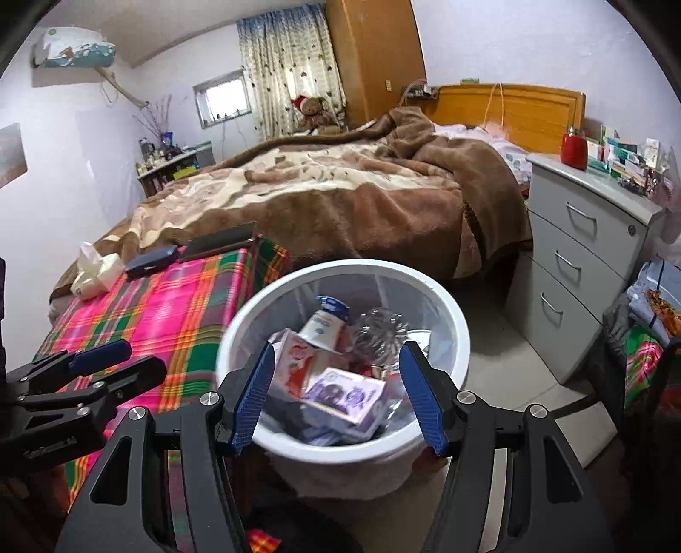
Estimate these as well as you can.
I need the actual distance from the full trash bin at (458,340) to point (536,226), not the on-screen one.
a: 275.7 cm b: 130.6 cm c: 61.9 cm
c: 61.9 cm
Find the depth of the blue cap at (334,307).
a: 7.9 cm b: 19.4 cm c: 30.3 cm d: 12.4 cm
c: 30.3 cm
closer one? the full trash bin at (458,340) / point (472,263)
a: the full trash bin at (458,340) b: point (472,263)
a: the full trash bin at (458,340)
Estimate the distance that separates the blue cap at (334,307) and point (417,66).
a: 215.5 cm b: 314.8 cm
a: 215.5 cm
